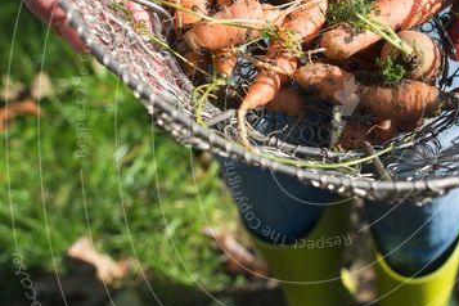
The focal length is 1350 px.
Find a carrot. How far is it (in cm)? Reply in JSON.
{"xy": [372, 95], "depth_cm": 79.5}
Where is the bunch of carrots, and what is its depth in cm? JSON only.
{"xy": [313, 23], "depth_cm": 81.2}
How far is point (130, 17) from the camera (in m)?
0.787
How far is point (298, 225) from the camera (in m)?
0.940
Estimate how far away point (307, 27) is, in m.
0.812
